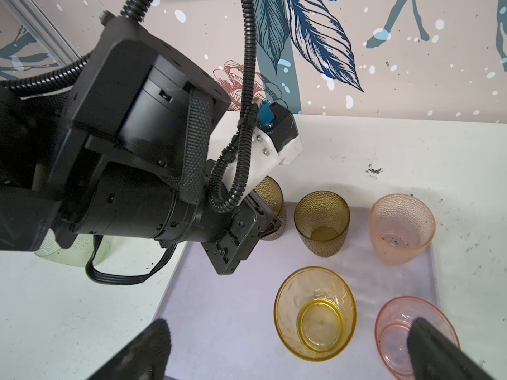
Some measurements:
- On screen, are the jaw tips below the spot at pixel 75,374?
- No.
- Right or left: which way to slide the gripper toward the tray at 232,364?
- Left, I think.
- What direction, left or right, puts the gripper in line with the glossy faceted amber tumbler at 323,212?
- Right, no doubt.
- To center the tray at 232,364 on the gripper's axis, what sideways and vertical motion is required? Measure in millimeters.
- The sideways and vertical offset from the gripper's axis to the tray at 232,364 is 72 mm left and 238 mm down.
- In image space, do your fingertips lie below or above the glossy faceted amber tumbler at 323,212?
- In the picture, the fingertips are below the glossy faceted amber tumbler at 323,212.
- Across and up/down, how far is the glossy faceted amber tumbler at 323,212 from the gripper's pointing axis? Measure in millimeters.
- It's 54 mm right and 104 mm down in the gripper's frame.
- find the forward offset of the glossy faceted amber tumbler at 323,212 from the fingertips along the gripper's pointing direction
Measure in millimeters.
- 251 mm along the approach axis.
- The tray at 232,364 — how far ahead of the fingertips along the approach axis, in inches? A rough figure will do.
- 5 in forward.
